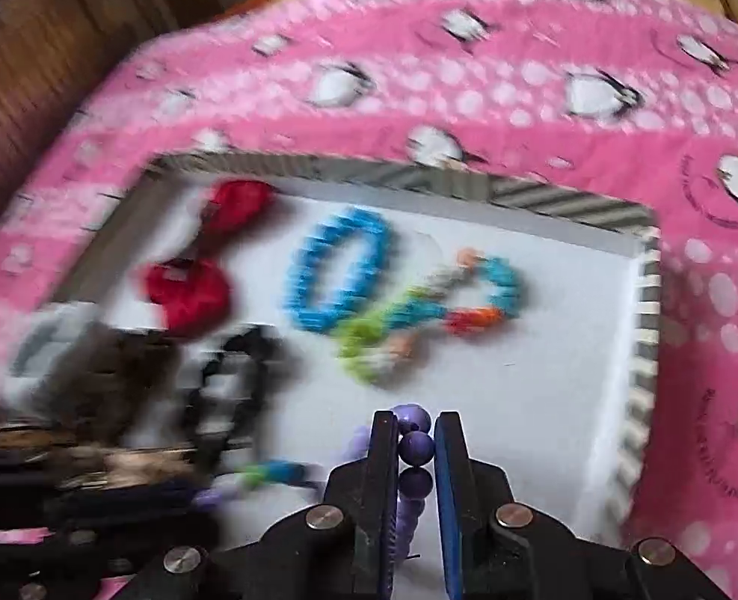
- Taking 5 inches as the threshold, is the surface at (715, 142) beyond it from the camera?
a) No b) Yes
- b) Yes
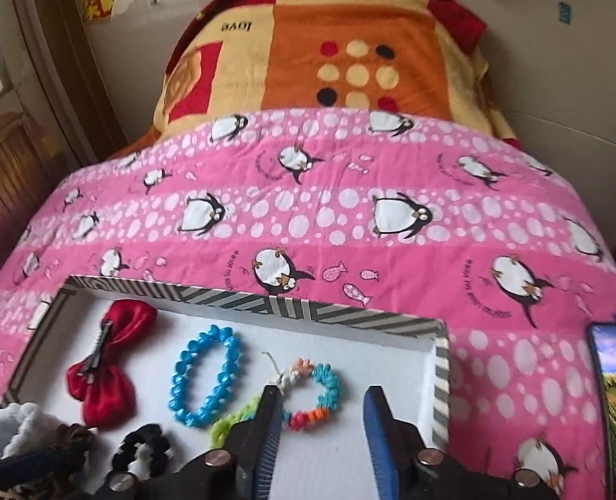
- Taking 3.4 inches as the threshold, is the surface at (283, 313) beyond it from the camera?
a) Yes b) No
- a) Yes
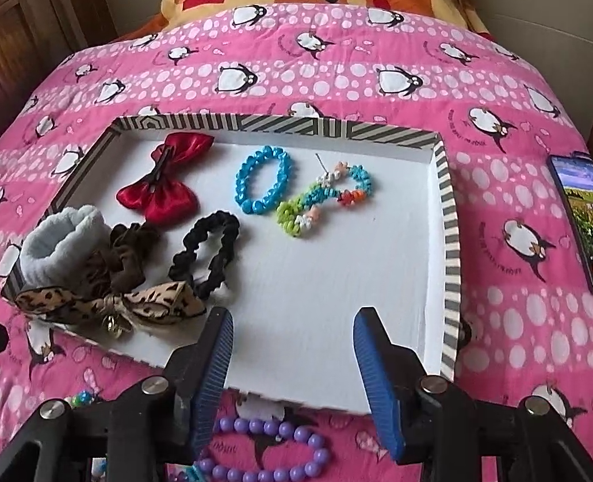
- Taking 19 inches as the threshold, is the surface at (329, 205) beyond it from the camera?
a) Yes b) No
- b) No
